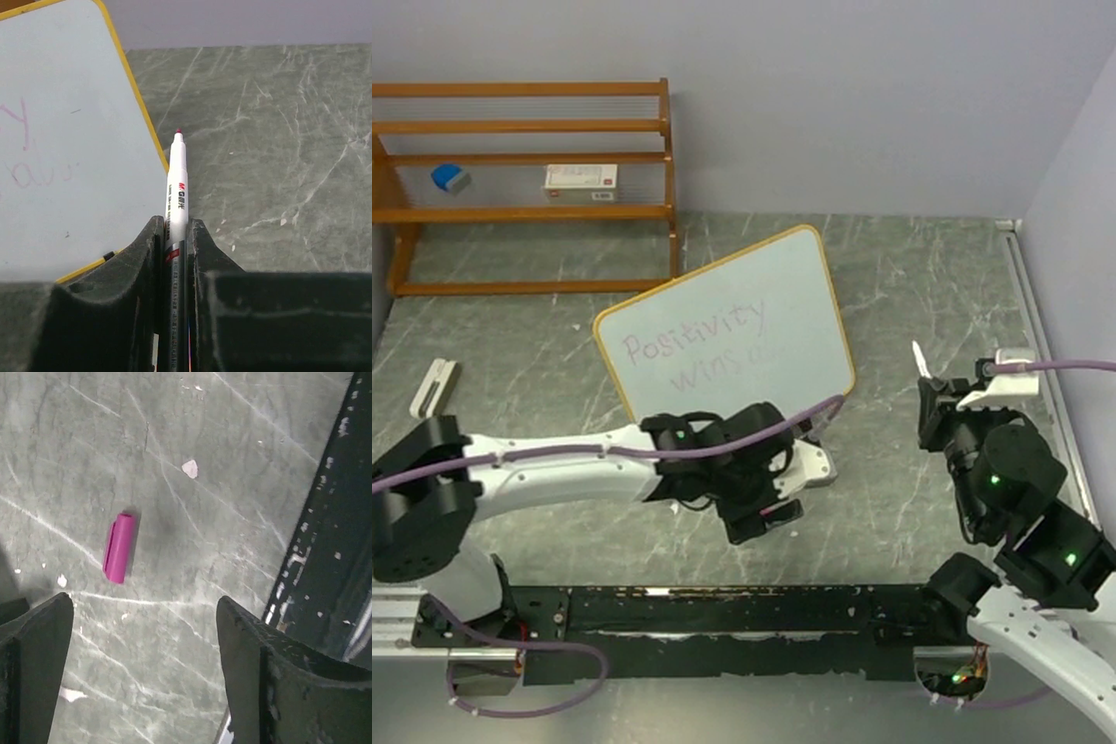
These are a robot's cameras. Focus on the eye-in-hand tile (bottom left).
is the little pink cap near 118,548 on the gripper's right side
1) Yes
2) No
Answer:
2) No
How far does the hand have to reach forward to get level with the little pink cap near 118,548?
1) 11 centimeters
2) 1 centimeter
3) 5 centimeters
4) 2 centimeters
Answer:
3) 5 centimeters
